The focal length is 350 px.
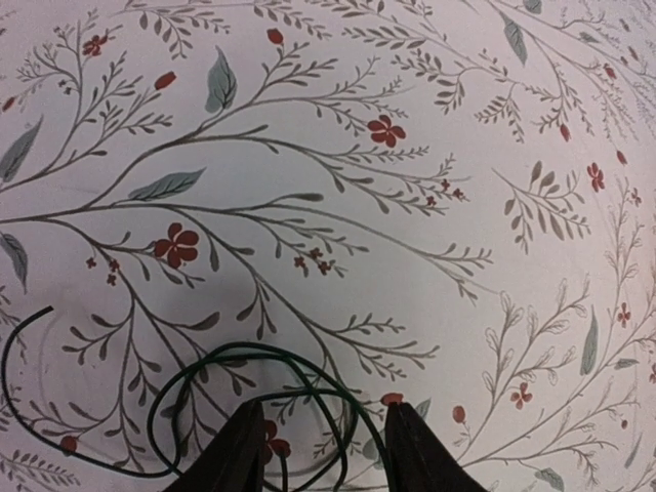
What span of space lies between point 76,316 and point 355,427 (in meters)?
0.111

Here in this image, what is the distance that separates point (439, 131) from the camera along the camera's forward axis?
0.137 meters

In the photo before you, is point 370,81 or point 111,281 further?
point 370,81

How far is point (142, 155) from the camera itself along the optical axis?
117mm

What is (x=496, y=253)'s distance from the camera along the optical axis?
133mm

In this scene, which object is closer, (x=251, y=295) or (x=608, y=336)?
(x=251, y=295)

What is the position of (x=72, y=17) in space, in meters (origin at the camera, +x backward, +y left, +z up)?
(-0.120, 0.128, 0.113)

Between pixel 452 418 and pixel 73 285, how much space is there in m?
0.154

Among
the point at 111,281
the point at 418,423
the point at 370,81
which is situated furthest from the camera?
the point at 370,81

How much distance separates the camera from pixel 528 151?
0.475 ft

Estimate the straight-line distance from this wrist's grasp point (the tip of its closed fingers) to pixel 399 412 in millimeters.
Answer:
23

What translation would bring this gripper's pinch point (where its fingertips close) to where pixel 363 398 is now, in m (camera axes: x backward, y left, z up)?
(-0.023, -0.013, -0.005)

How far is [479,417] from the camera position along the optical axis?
4.81 inches

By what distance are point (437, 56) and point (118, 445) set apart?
0.702ft

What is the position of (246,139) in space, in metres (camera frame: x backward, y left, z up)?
(-0.124, 0.029, 0.038)

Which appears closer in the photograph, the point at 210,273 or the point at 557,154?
the point at 210,273

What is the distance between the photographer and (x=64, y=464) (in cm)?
9.3

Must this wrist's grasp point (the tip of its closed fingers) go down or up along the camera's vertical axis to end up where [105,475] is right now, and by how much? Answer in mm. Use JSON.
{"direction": "down", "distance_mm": 39}

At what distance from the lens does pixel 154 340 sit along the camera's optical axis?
109mm

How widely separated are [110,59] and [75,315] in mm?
108

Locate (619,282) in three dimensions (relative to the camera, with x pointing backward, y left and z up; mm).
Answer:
(-145, -163, -23)

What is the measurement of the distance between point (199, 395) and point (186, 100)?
0.110m

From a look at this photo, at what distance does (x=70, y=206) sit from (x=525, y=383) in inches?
7.93

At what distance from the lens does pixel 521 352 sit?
0.129 metres

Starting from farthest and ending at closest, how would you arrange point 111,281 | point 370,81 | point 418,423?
1. point 370,81
2. point 111,281
3. point 418,423

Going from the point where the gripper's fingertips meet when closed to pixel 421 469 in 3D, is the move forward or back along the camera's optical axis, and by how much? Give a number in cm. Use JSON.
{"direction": "back", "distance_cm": 3.4}

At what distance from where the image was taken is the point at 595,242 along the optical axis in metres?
0.145
